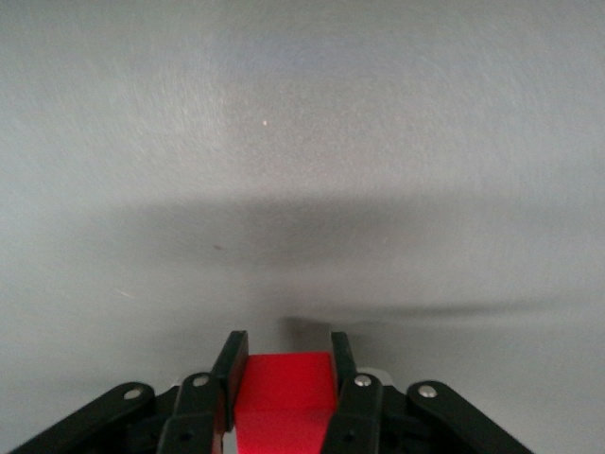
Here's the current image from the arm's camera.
Input: i need the depth for the red cube near column 285, row 390
Output: 13.0 centimetres.
Input: How far away does point column 326, row 394 sit from the point where this was shot?
Output: 12.8 centimetres.
Input: How much distance separates the camera from point column 330, row 70?
Output: 14.6 centimetres.
Input: Does point column 319, row 312 fall at a range of less than 7 centimetres from the camera? Reply YES or NO.
Output: NO.
Input: Camera distance of point column 371, row 29?
Output: 14.0 centimetres.
